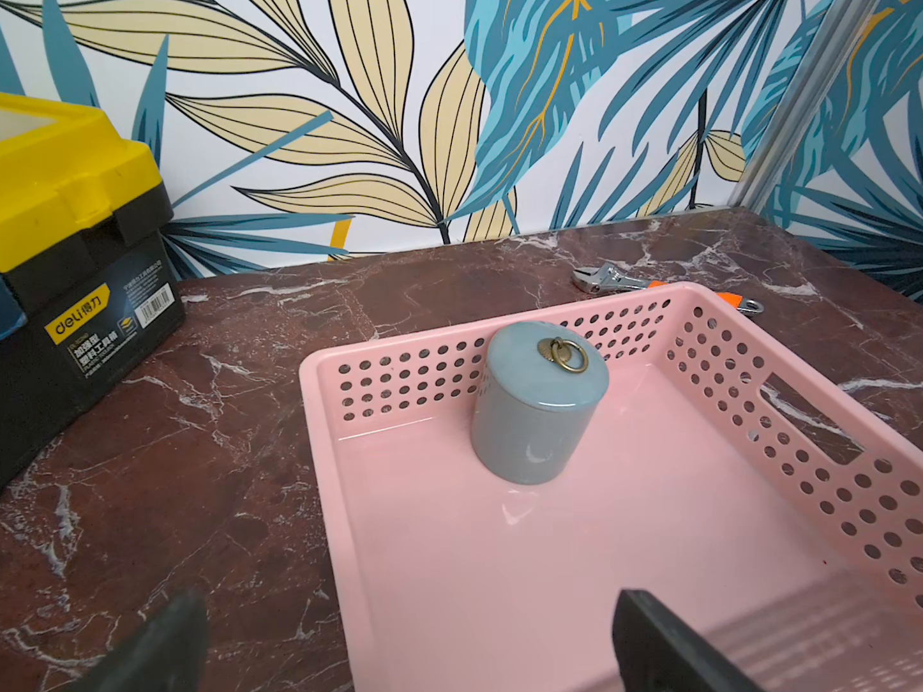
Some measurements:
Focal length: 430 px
Q: fingers to the tea canister @ (532, 417) how far
Options: 19 centimetres | 10 centimetres | 6 centimetres | 36 centimetres
A: 19 centimetres
Q: Given the gripper's current pointing direction, how far ahead of the fingertips is the basket @ (830, 488)?
Options: 11 centimetres | 16 centimetres
A: 16 centimetres
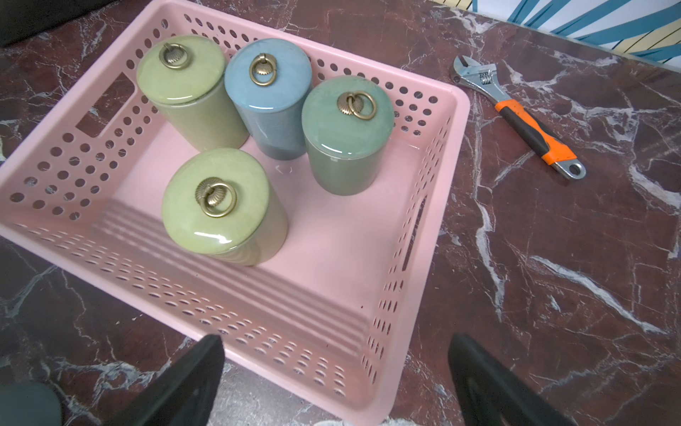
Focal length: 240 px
Q: fingers to the orange-handled wrench @ (523, 118) how far
Options: 18 centimetres | 34 centimetres
A: 34 centimetres
Q: Given the gripper's current pointing direction, how far ahead of the fingertips is the pink basket @ (295, 295)?
Options: 5 centimetres | 2 centimetres | 12 centimetres
A: 12 centimetres
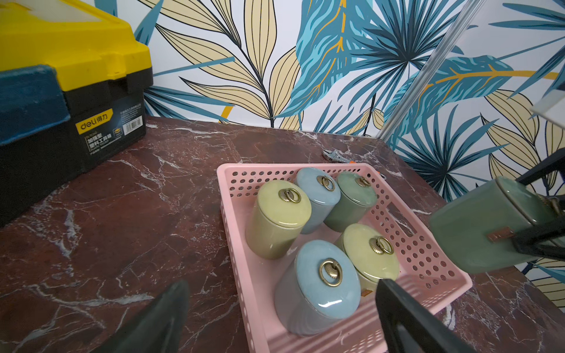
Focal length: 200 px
Q: fingers to the yellow toolbox @ (70, 61) how far
Options: 31 centimetres | 20 centimetres
A: 31 centimetres
